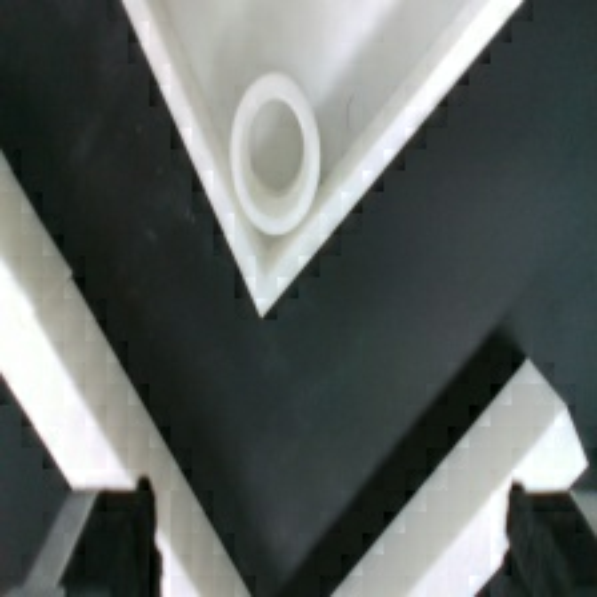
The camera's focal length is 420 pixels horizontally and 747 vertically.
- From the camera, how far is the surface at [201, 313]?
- Around 191 mm.
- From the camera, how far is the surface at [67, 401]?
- Around 171 mm.
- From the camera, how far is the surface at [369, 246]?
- Around 190 mm.
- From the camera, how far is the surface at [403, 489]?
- Around 210 mm.
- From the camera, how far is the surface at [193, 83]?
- Around 166 mm.
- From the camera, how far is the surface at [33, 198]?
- Around 180 mm.
